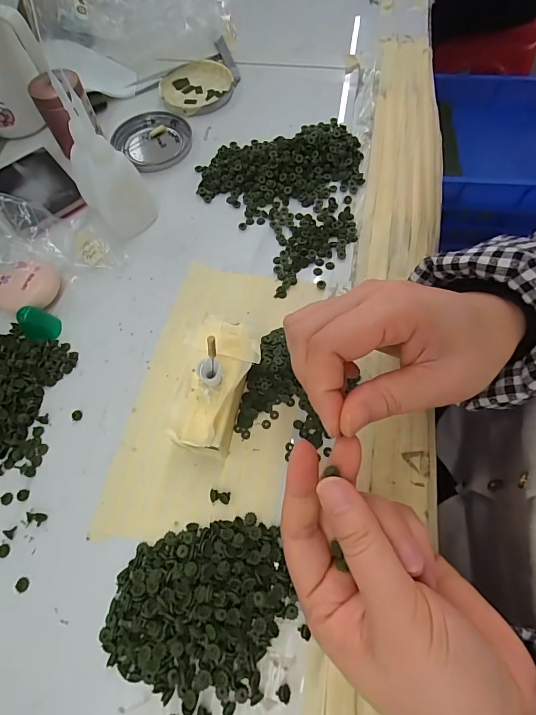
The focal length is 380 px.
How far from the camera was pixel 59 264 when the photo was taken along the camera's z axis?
0.971 feet

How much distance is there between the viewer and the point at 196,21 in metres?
0.42

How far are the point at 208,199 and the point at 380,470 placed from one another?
26.2cm

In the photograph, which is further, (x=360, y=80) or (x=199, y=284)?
(x=360, y=80)

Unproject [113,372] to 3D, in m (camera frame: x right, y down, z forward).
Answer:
(-0.112, 0.010, 0.275)

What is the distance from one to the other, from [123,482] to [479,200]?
0.87 meters

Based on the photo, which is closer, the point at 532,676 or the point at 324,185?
the point at 532,676

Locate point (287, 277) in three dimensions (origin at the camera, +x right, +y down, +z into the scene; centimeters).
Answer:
(1.5, -6.5, 30.0)

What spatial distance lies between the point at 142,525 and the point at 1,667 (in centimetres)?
9.6

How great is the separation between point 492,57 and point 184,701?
142.9cm

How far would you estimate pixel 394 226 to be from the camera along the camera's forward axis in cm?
31.5

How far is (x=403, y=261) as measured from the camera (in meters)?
0.30

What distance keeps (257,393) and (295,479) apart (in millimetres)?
85

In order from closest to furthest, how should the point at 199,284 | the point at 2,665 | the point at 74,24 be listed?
the point at 2,665, the point at 199,284, the point at 74,24

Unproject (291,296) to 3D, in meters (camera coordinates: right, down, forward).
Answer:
(0.018, -0.048, 0.296)

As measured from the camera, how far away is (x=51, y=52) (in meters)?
0.39

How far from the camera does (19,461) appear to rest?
0.25 meters

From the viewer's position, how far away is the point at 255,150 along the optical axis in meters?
0.34

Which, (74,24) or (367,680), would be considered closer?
(367,680)

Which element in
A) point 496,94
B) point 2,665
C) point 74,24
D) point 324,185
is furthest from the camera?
point 496,94

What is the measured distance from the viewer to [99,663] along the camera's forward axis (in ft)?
0.69

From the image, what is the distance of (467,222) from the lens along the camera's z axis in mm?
854

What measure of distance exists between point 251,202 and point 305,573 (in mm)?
279
